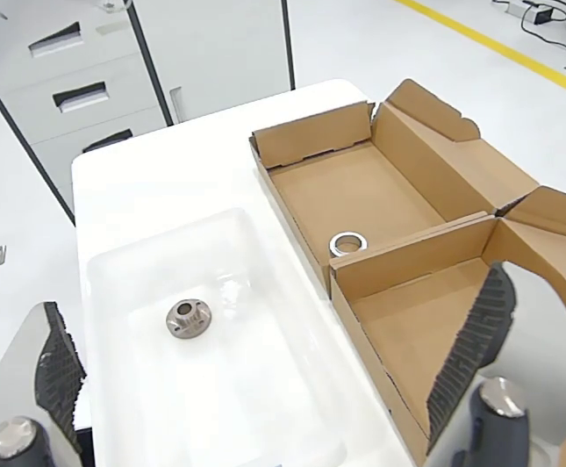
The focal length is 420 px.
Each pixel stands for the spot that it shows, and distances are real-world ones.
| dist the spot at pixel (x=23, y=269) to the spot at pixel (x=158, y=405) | 144.7 centimetres |
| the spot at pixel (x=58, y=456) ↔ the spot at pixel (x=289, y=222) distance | 50.6 centimetres |
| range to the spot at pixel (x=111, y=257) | 51.3 centimetres |
